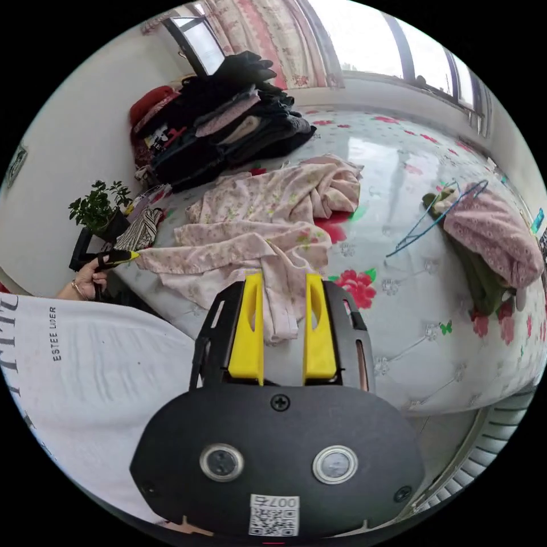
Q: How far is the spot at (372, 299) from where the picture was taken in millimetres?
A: ~250 mm
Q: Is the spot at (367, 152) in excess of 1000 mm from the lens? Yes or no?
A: No
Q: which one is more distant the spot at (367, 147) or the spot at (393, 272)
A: The spot at (367, 147)
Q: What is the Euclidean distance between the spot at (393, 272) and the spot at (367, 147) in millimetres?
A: ~622 mm
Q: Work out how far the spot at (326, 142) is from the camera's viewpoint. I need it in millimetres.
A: ~563 mm
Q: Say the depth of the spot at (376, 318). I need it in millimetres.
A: ~235 mm
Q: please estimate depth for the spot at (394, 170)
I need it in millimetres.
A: ~380 mm
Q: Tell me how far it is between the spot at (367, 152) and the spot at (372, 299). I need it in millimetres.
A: ~618 mm
